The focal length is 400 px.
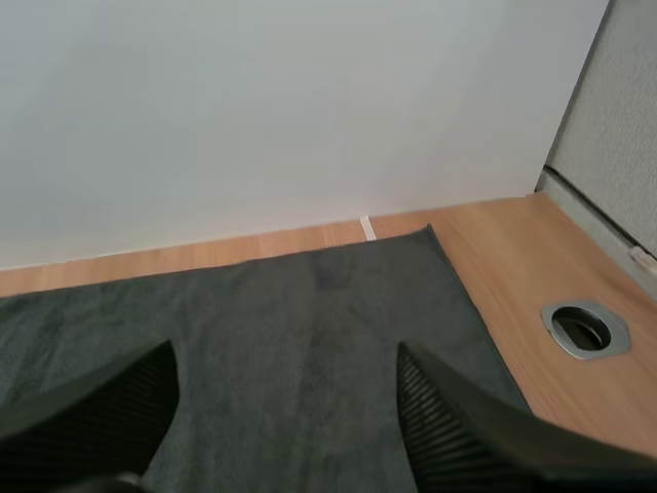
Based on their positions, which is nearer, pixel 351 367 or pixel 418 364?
pixel 418 364

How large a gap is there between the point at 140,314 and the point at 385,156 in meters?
0.331

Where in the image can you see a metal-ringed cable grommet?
(582, 330)

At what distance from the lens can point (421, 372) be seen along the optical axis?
0.094 meters

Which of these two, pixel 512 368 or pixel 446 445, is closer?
pixel 446 445

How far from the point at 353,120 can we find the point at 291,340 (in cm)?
24.6

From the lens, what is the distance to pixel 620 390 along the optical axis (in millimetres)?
358

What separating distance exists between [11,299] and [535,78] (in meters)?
0.643

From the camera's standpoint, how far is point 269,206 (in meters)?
0.496

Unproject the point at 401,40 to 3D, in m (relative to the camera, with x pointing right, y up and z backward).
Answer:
(0.068, 0.206, -0.388)

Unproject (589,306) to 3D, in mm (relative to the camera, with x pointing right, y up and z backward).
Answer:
(277, -61, -424)

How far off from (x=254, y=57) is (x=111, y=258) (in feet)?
0.997

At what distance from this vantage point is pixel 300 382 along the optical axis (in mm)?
370

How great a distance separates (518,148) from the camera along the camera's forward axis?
51.3 cm

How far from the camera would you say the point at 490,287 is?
1.471ft

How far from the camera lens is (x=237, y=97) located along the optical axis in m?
0.393

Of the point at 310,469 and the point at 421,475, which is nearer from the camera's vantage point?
the point at 421,475

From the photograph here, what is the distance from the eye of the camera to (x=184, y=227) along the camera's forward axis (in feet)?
1.612
